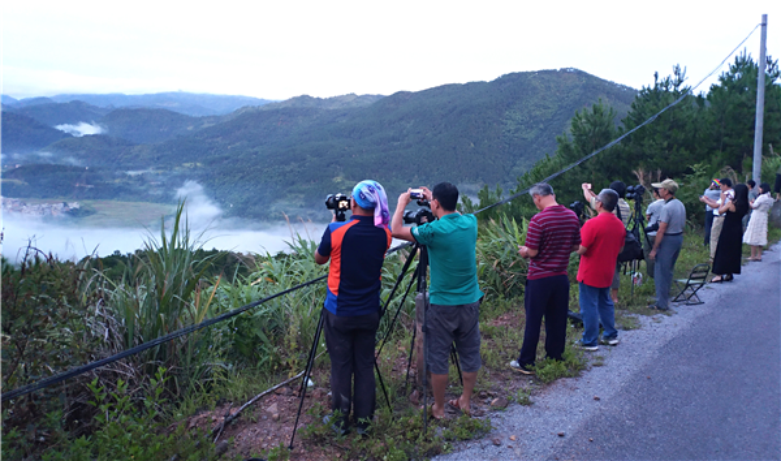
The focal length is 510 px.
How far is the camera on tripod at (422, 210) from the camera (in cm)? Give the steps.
Endpoints: (419, 188), (419, 225)
Actual span ~ 27.4 cm
Apparent span = 225 - 188 = 37 px
Depth = focal length * actual span / apparent span = 510 * 27.4 / 37 = 377.7 cm
